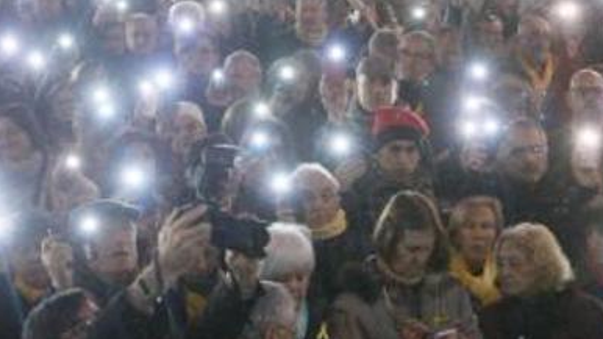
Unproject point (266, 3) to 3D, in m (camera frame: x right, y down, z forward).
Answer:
(-0.26, -1.21, 12.71)

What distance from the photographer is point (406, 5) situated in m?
14.5

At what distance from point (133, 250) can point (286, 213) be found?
5.85ft

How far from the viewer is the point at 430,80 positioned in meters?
10.3

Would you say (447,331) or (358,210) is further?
(358,210)

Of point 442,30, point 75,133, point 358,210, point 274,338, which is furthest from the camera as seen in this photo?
point 442,30

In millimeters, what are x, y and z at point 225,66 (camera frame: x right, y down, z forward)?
(-437, -597, 10076)

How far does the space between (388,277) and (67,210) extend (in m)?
1.89

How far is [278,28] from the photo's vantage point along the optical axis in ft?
39.8

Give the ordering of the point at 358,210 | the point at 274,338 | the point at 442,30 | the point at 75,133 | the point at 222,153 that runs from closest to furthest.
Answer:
the point at 274,338, the point at 222,153, the point at 358,210, the point at 75,133, the point at 442,30

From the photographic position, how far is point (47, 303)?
5.01 meters

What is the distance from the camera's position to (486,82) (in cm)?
1007

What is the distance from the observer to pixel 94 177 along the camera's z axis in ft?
27.7

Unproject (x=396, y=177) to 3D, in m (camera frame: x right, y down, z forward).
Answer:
(0.43, 0.04, 7.81)

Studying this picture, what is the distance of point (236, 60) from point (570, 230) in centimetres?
310

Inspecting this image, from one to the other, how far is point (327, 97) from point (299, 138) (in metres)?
0.33

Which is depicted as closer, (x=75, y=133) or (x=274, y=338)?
(x=274, y=338)

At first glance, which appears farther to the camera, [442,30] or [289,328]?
[442,30]

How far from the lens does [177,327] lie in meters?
4.74

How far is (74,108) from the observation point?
9539mm

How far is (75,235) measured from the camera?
6416 millimetres

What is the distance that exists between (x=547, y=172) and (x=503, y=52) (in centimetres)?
371

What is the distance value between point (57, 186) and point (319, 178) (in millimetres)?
1244
